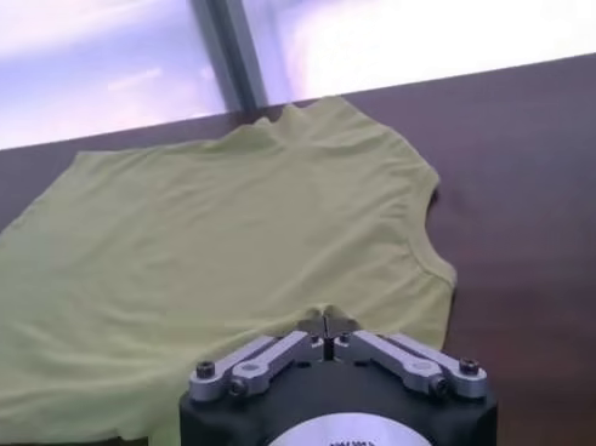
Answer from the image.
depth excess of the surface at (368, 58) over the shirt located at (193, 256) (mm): 289
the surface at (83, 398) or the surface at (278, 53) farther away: surface at (278, 53)
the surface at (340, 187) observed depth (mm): 486
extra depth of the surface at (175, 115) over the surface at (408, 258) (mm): 451
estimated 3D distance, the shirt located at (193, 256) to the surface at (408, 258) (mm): 231
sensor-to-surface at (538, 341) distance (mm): 302
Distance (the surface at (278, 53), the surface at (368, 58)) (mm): 166
